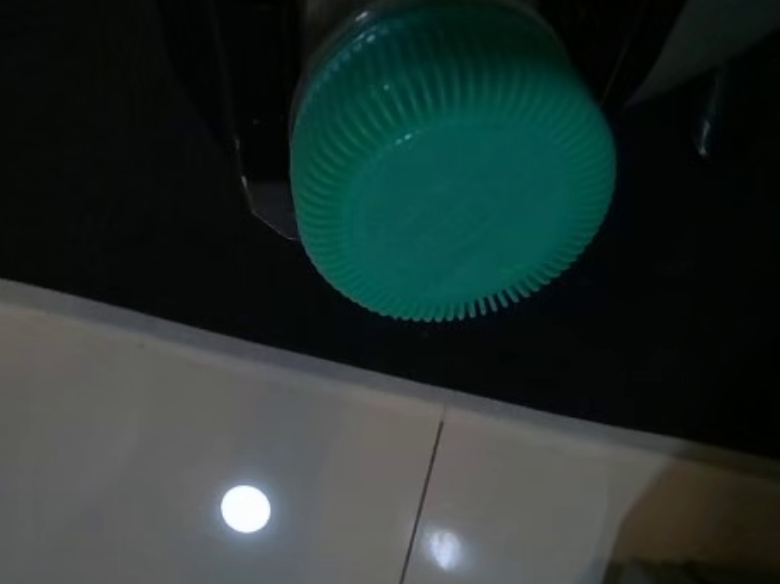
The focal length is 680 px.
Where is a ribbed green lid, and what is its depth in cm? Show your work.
Pixel: (454, 151)
Edge pixels: (301, 231), (585, 89)
Size in the image = sqrt((585 - 301)**2 + (231 - 89)**2) = 318 px
Physical size ~ 3.1 cm
Depth = focal length * physical size / size in the image = 680 * 3.1 / 318 = 6.6 cm
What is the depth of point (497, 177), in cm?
6.6
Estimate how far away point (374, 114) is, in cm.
6.2
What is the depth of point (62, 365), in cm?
62.6
